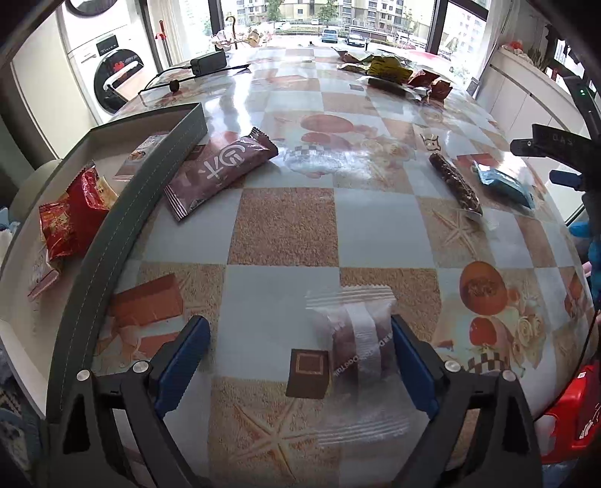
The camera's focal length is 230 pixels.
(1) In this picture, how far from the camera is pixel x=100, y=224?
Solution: approximately 0.113 m
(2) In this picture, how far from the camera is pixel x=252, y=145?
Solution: approximately 0.163 m
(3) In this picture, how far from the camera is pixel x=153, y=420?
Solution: approximately 0.043 m
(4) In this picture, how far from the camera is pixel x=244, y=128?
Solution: approximately 0.199 m
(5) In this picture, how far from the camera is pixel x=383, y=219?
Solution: approximately 0.145 m
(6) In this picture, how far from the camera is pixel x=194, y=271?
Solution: approximately 0.129 m
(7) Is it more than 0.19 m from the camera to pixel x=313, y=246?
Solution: no
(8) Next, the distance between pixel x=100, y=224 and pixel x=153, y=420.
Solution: approximately 0.134 m
